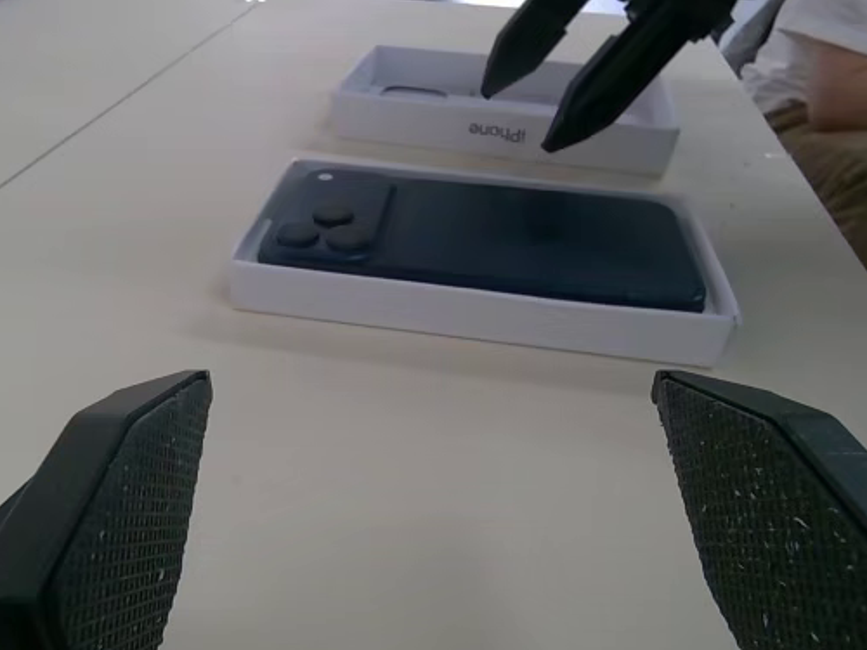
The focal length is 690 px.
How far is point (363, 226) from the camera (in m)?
0.257
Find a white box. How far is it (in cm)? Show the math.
Pixel: (436, 113)
Endpoints: (338, 87), (678, 127)
Size in pixels = √((678 - 338)² + (127 - 87)²) = 342 px
True size ≈ 18.6 cm
Distance = focal length × true size / size in pixels = 690 × 18.6 / 342 = 37.5 cm
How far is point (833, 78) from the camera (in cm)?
86.4
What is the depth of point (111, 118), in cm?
40.3
